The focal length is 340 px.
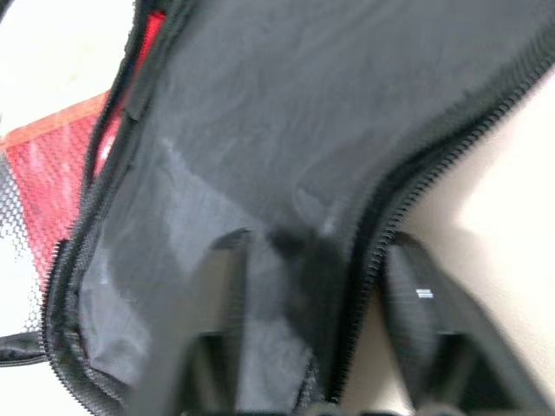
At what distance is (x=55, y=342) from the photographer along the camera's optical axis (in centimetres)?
13.3

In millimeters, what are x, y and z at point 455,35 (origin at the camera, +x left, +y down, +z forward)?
(-51, -49, 95)

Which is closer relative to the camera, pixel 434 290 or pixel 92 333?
pixel 434 290

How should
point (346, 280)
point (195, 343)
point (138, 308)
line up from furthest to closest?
point (138, 308) > point (346, 280) > point (195, 343)

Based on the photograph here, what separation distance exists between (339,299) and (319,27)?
0.093 m

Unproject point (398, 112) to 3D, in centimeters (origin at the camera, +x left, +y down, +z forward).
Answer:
(-3.4, -2.6, 9.3)

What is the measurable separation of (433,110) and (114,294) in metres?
0.123

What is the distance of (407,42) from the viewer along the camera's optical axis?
0.101 metres

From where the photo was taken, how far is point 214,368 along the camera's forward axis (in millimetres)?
65

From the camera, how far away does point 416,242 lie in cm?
7.9

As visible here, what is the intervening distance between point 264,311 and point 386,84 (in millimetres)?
75

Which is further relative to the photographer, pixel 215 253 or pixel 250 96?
pixel 250 96

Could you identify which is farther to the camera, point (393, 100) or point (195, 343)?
point (393, 100)

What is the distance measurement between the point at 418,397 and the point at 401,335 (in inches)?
0.49

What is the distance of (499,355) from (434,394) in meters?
0.016

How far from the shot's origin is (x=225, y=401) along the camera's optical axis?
0.069m

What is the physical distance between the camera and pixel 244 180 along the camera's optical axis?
117mm

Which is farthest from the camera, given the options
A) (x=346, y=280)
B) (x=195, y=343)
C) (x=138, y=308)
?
(x=138, y=308)

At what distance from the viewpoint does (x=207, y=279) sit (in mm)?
72

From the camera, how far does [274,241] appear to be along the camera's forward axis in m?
0.104

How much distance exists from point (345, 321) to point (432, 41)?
82mm

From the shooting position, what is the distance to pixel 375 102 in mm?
100

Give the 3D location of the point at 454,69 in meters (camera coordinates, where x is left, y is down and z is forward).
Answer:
(-0.049, -0.037, 0.091)
